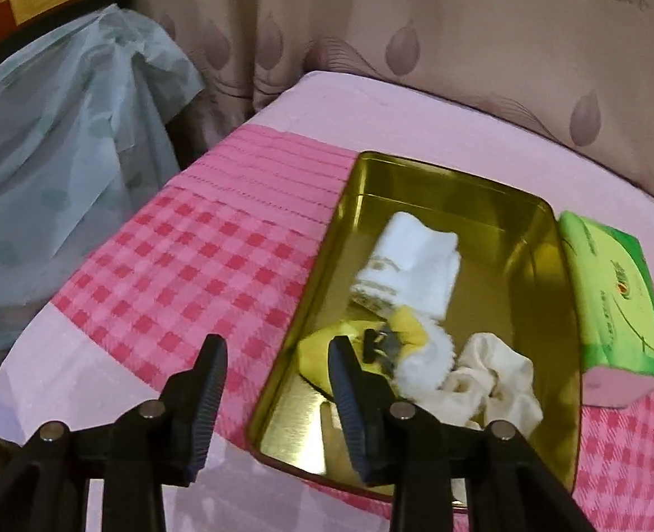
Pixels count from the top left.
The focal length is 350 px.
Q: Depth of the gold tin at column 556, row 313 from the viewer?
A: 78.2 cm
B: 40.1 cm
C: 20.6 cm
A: C
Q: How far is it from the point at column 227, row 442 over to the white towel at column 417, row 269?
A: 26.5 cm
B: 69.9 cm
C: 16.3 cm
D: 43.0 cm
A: C
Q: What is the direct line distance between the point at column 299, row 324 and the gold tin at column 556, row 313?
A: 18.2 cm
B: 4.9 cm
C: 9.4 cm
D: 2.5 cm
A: A
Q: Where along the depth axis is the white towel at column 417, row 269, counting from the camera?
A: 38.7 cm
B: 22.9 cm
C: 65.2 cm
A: B
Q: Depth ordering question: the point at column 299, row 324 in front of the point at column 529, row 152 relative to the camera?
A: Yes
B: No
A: A
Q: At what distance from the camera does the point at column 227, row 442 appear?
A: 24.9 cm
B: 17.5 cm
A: B
